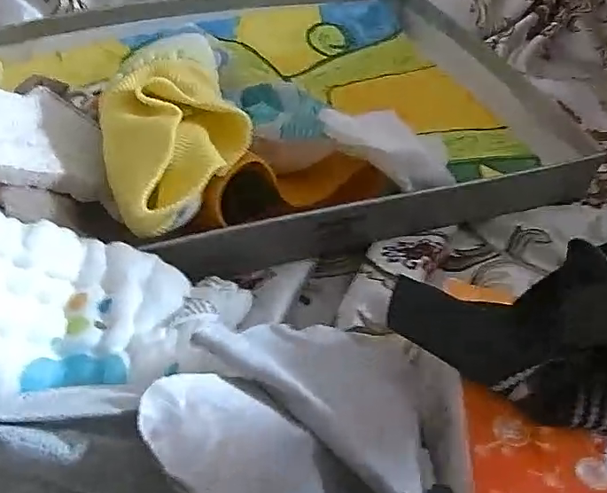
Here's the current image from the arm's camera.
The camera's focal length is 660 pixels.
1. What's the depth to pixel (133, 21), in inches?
18.2
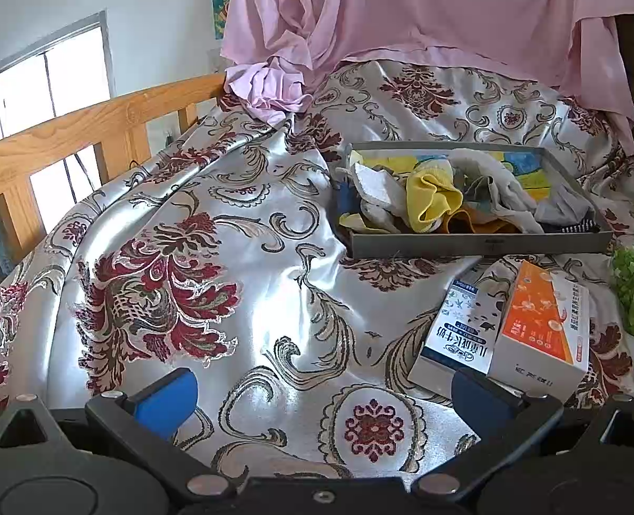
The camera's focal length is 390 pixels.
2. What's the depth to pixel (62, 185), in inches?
62.6
